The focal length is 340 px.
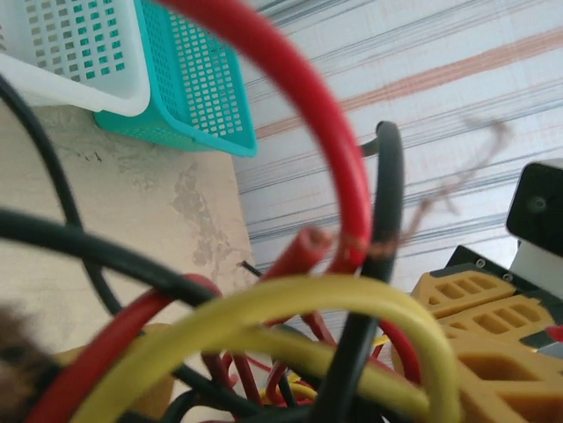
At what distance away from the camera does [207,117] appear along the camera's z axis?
1.833 feet

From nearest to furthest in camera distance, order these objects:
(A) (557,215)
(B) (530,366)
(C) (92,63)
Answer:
(B) (530,366) < (A) (557,215) < (C) (92,63)

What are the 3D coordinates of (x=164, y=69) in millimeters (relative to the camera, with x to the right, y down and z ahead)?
(-178, -219, 534)

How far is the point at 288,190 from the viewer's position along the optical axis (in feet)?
2.49

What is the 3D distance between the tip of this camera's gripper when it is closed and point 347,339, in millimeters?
39

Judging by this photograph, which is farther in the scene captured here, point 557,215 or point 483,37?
point 483,37

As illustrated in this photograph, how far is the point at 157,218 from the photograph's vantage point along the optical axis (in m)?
0.44

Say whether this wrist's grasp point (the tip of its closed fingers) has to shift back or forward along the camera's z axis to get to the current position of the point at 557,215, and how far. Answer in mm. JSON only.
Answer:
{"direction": "forward", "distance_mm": 69}

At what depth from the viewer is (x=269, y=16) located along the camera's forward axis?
747mm

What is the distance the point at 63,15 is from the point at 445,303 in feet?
1.23

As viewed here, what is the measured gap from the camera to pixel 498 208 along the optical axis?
2.104ft

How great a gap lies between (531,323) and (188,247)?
0.43 metres

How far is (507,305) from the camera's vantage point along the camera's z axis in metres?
0.15

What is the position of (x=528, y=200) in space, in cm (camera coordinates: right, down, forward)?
(12.8, -0.4, 17.3)

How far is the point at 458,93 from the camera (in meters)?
0.66

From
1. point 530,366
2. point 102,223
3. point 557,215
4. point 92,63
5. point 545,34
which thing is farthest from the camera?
point 545,34

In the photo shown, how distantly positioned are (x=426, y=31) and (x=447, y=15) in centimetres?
4.6

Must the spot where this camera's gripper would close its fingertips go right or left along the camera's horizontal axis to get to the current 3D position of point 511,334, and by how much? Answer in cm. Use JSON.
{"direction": "right", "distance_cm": 8.9}

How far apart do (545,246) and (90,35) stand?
1.214 ft

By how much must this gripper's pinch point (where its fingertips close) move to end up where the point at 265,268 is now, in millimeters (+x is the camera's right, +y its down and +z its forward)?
(-30, 99, 684)

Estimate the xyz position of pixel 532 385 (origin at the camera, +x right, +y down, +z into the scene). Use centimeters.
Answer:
(4.4, 3.1, 5.9)

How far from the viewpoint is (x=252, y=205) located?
30.85 inches

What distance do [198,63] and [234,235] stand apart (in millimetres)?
304

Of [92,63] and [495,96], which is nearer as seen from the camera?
[92,63]

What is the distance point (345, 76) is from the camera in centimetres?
72.1

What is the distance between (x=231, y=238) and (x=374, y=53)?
47.5cm

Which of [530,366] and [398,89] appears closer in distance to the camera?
[530,366]
